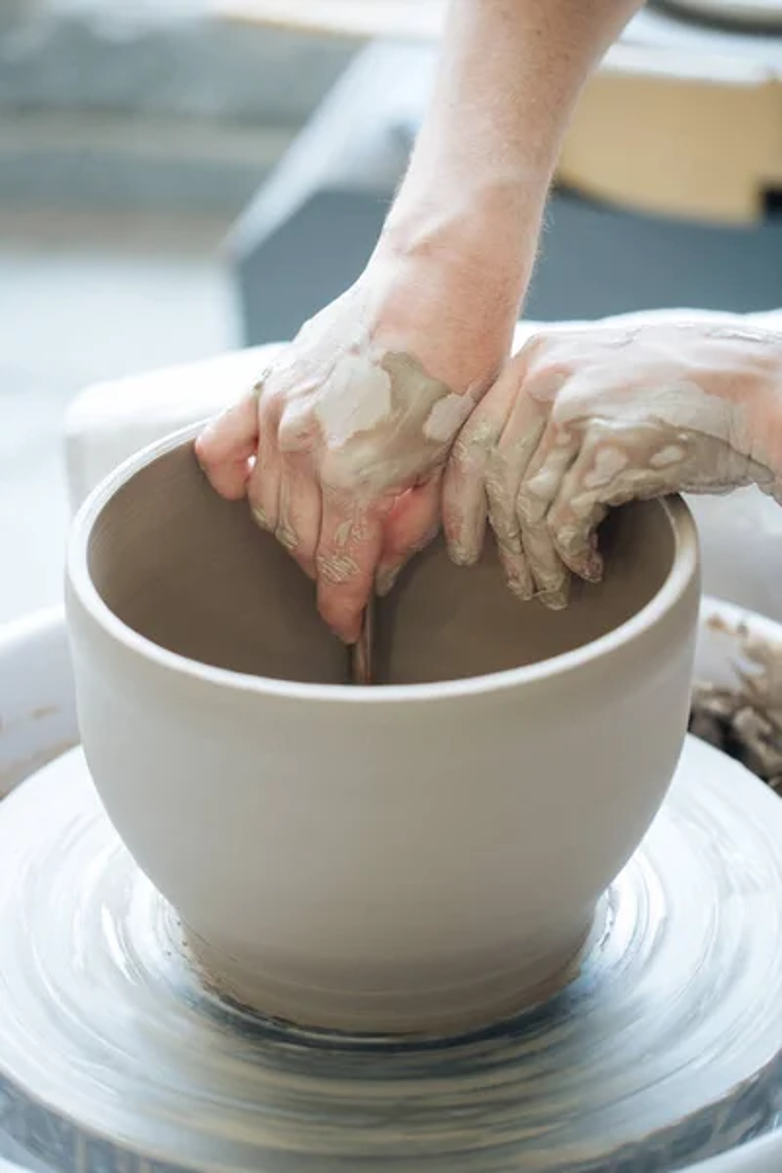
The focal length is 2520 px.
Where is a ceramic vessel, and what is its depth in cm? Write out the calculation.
Pixel: (390, 775)
Endpoints: (79, 669), (648, 822)
Apparent span = √((648 - 79)² + (822 - 669)²) = 589 px
Actual span ≈ 22.5 cm
Distance from the camera = focal length · actual span / apparent span = 2520 · 22.5 / 589 = 96.3 cm
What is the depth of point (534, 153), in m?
1.133
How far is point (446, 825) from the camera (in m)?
0.932
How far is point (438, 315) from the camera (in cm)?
107.9
